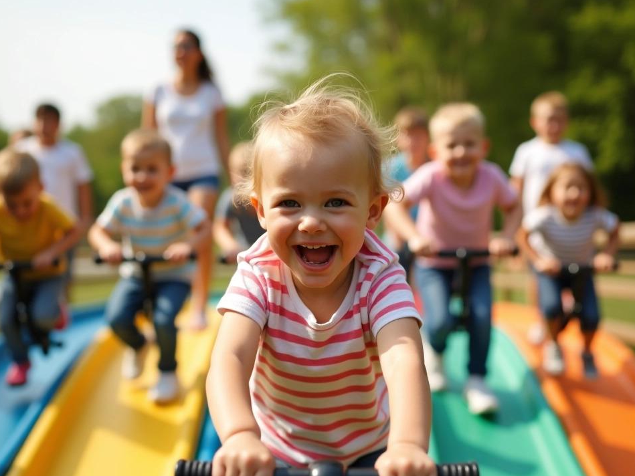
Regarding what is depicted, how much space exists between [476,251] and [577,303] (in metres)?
0.88

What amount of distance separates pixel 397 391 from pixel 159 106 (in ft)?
12.2

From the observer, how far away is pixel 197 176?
15.4ft

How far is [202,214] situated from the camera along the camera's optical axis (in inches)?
147

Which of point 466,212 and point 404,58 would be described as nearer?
point 466,212

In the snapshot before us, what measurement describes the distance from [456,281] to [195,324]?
1.94m

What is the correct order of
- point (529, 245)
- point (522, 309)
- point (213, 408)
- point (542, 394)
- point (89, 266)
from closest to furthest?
point (213, 408), point (542, 394), point (529, 245), point (522, 309), point (89, 266)

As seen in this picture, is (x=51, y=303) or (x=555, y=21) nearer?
(x=51, y=303)

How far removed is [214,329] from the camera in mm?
4593

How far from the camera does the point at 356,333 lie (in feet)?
5.93

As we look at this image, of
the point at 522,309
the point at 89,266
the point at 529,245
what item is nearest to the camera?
the point at 529,245

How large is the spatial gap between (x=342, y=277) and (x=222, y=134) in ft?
10.7

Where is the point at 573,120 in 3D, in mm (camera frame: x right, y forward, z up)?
(8122, 19519, 3752)

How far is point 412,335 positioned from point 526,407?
2152mm

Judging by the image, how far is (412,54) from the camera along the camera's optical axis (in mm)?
19656

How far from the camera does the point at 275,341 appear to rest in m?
1.83

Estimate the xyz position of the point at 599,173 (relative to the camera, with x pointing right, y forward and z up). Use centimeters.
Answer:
(907, 1972, 207)

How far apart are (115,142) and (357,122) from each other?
204 feet

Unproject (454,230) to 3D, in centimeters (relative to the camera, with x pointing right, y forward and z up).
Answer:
(83, 374, 4)

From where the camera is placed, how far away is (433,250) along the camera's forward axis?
330cm

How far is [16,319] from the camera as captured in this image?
365 cm

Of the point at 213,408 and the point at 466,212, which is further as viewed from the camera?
the point at 466,212

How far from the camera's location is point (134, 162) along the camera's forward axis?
3.54 meters
